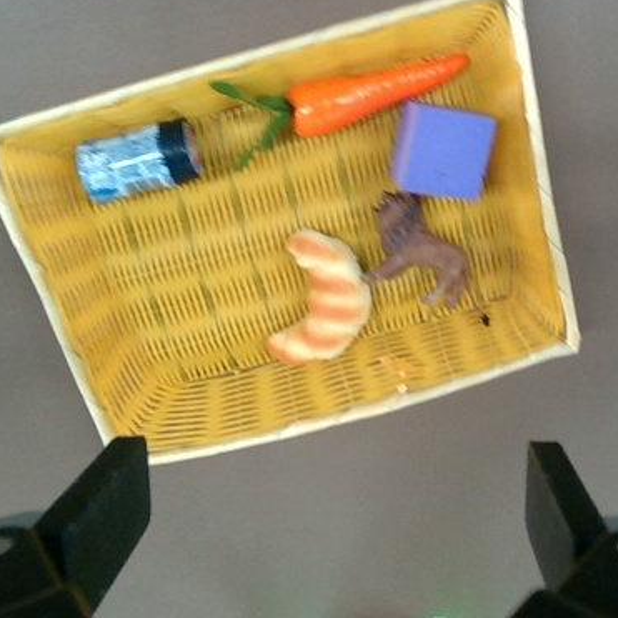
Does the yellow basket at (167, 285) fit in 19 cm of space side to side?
No.
